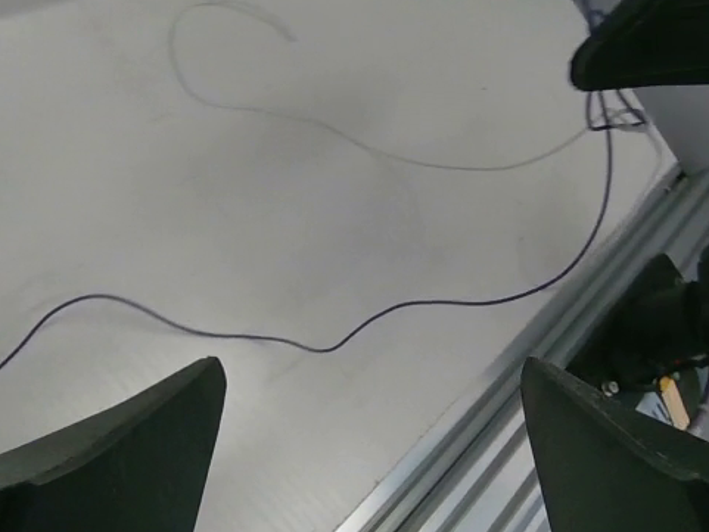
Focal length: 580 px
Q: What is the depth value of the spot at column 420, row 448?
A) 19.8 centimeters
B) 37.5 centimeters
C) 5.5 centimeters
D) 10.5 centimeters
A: B) 37.5 centimeters
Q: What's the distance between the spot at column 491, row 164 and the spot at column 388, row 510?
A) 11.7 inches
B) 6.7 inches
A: A) 11.7 inches
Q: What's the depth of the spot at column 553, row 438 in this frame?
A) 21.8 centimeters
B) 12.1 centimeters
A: B) 12.1 centimeters
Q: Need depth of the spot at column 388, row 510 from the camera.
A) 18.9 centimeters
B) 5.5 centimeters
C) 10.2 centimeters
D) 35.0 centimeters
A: D) 35.0 centimeters
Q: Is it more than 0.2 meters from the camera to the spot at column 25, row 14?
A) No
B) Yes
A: B) Yes
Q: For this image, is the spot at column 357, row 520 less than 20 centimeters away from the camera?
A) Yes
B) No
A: B) No
